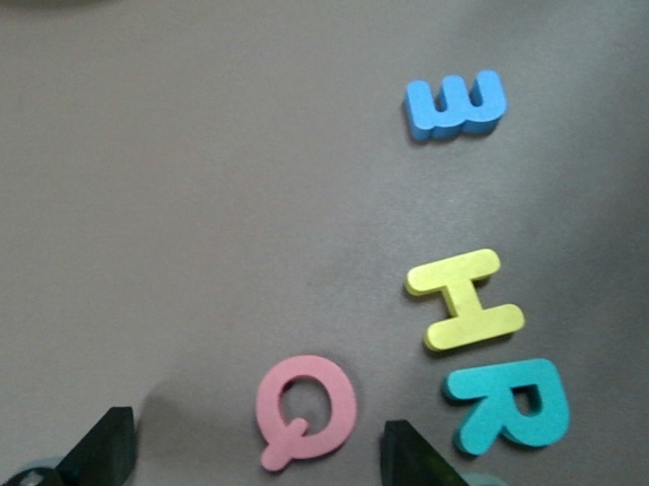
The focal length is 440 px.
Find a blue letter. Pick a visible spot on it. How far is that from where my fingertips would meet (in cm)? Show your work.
Where the fingertips would meet: at (263, 432), depth ~ 16.4 cm
Blue letter: at (494, 417), depth ~ 13.2 cm
Forward = object depth - fingertip depth = 13.2 - 16.4 = -3.2 cm
Right of the fingertips ~ 7.2 cm
Down from the fingertips ~ -1.7 cm
Distance = sqrt(forward**2 + right**2 + down**2) = sqrt((-3.2)**2 + 7.2**2 + (-1.7)**2) = 8.1 cm
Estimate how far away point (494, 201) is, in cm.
16.2
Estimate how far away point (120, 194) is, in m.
0.184
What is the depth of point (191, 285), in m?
0.166
